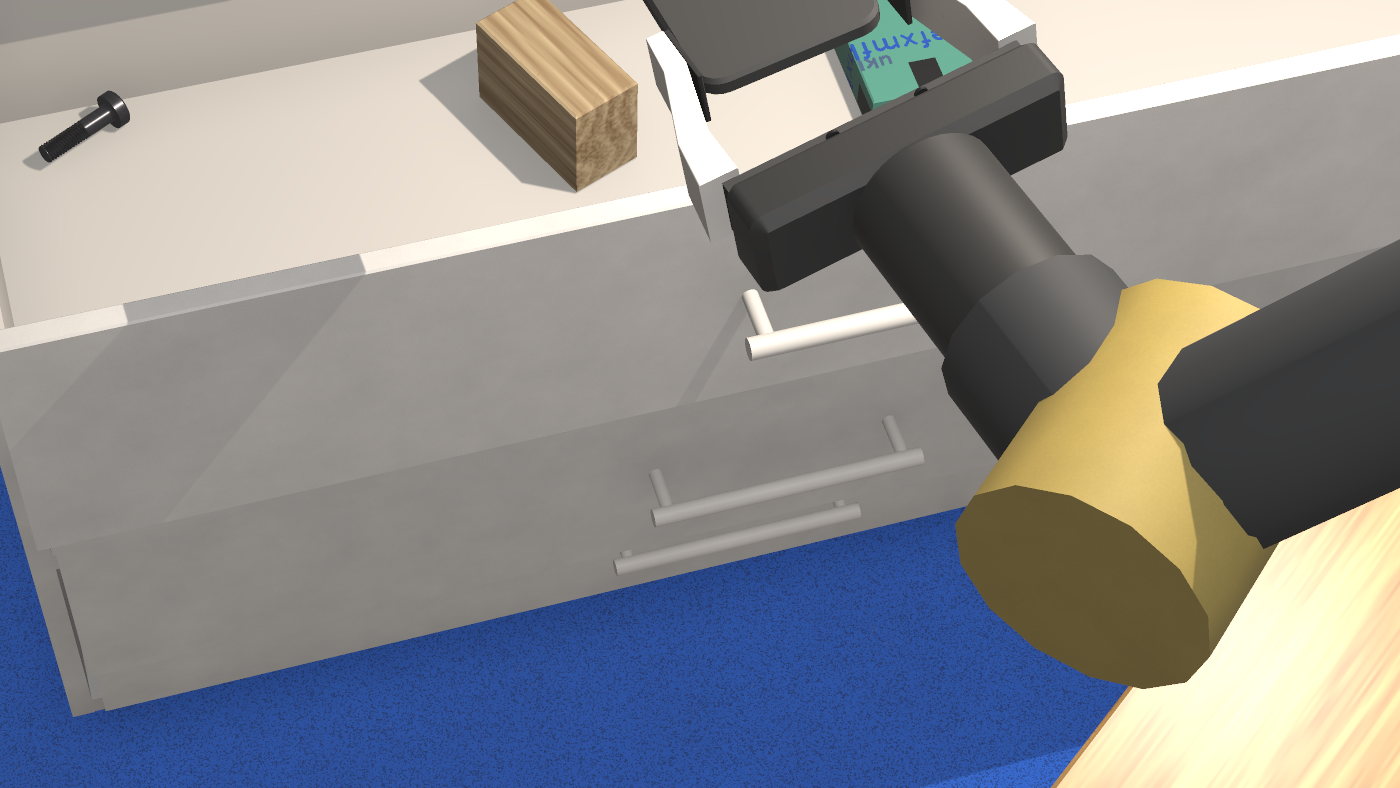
The spot at 45,629 and the spot at 441,12: which one is nearer to the camera? Tell me briefly. The closer one is the spot at 441,12.
From the camera's point of view, is the spot at 974,35 more than 50cm away? Return a boolean. True
depth from camera for the spot at 726,0
Report lengths in cm. Tell me briefly. Its depth is about 102.8cm.
State how much farther from the camera the spot at 676,2 is than the spot at 1276,538. Report lengths in cm. Tell me briefly. The spot at 676,2 is 17.7cm farther back.
Please determine how far apart the spot at 441,12 and the spot at 45,629 are. Report lengths in cm. Tell me briefly. Estimated: 60.6cm.
I'm checking: the spot at 694,40 further than 50cm from the camera? Return a boolean. True
need distance the spot at 676,2 to the spot at 694,40
Report lengths in cm. Tell me briefly. Looks like 2.1cm.
